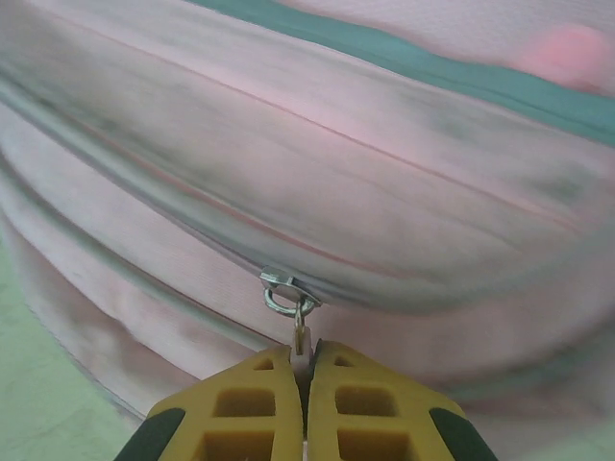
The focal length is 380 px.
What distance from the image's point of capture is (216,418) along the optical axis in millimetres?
61

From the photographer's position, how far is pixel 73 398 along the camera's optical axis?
0.236 metres

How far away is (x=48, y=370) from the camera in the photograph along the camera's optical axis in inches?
9.69

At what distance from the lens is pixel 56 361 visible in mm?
245

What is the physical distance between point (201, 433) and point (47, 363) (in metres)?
0.251

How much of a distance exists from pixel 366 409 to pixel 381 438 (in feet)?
0.048

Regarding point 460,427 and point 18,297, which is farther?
point 18,297

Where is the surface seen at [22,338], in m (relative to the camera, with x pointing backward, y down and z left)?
(-0.258, 0.076, 0.194)

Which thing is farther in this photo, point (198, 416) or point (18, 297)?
point (18, 297)

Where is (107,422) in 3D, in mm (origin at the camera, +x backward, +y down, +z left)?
(-225, 116, 119)

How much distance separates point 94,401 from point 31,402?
0.055 metres

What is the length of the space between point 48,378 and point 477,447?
28.0 centimetres

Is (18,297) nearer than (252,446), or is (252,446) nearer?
(252,446)

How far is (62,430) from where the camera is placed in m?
0.236

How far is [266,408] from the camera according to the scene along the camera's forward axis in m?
0.073

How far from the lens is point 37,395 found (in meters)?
0.246

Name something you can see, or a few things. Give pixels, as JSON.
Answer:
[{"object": "zip slider", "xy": [283, 286]}, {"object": "grey-green trim band", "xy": [461, 67]}]

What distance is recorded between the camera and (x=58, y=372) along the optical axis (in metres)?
0.243
